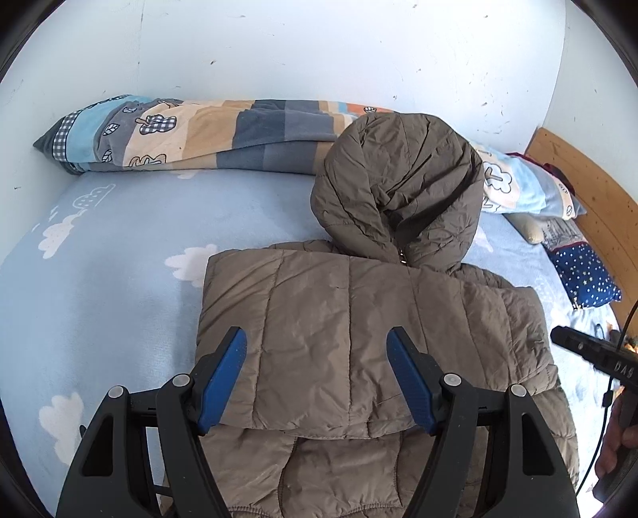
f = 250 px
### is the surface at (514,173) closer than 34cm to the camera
no

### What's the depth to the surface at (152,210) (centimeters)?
roughly 38.8cm

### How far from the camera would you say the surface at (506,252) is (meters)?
roughly 0.502m

